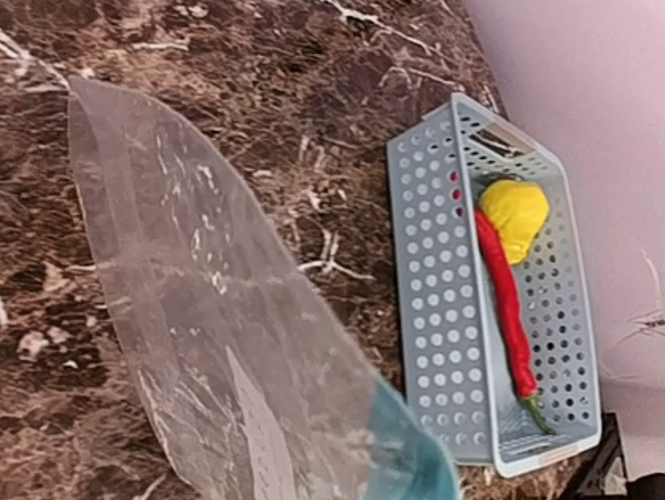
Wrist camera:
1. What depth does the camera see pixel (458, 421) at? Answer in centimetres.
About 36.3 cm.
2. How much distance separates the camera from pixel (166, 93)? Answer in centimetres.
Roughly 33.0 cm from the viewpoint.
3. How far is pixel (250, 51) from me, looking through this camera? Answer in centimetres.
Approximately 39.0 cm.
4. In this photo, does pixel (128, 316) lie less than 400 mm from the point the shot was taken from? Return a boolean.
True
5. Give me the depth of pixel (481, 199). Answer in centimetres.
53.2 cm or so.
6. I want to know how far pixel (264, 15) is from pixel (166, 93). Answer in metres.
~0.130 m
